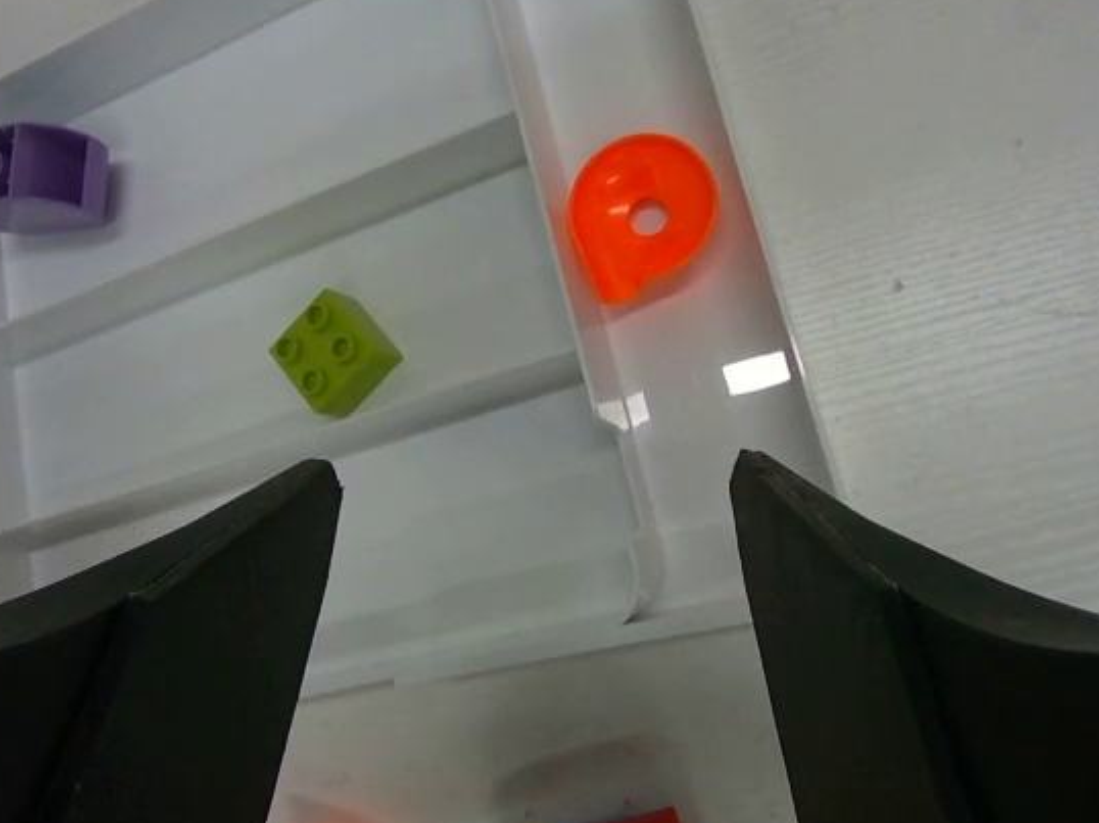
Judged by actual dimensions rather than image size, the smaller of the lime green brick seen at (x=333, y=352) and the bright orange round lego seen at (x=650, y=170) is the lime green brick.
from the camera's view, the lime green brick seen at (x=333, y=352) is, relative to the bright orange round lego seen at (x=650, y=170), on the left.
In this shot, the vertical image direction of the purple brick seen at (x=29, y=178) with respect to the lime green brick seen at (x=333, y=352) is up.
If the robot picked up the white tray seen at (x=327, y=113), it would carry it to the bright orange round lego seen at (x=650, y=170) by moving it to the right in the frame.
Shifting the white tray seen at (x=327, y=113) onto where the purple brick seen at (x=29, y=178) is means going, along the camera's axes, 113 mm left, 27 mm down and 8 mm back.
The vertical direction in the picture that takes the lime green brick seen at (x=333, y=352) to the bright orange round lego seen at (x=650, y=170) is up.
